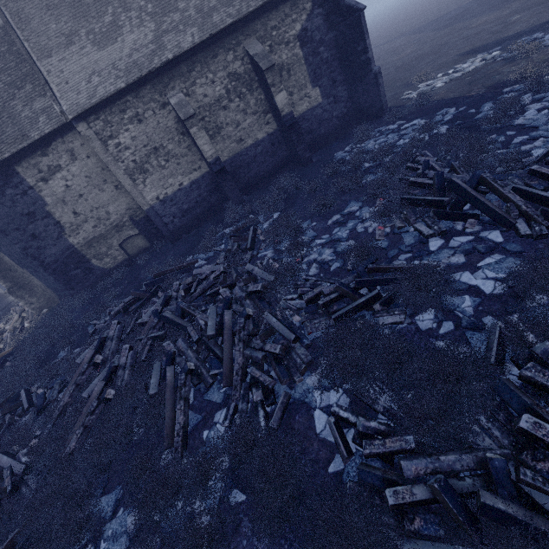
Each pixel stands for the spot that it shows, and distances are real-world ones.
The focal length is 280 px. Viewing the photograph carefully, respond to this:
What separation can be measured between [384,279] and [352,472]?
11.7 ft

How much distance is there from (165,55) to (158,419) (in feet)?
45.8

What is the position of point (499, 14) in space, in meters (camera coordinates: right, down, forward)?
(16.97, -19.65, 20.91)

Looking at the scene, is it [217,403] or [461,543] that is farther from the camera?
[217,403]

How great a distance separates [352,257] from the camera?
23.0 ft

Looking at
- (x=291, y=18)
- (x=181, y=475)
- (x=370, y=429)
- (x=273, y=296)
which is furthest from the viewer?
(x=291, y=18)

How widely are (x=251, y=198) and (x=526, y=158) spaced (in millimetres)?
11305

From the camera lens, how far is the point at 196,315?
8.05 meters

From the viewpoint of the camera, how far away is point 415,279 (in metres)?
5.70

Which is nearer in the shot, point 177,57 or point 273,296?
point 273,296

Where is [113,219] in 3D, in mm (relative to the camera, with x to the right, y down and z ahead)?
(-8579, -2941, 14770)

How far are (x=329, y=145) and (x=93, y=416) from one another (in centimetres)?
1608

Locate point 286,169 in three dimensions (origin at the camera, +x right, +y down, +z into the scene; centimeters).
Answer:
(68, -607, 1597)

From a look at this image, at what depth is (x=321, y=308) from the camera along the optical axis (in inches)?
240

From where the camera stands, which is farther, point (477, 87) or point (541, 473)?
point (477, 87)

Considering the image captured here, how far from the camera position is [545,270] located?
4.33 meters

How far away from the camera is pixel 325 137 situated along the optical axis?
15920mm

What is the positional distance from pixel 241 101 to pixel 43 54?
850 centimetres

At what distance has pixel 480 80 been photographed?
12.8 metres

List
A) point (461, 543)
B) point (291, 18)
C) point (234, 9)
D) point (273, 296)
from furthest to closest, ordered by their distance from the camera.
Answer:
1. point (291, 18)
2. point (234, 9)
3. point (273, 296)
4. point (461, 543)

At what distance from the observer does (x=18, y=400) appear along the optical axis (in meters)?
9.73

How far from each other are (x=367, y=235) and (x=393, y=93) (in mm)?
15356

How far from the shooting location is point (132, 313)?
10.3 m
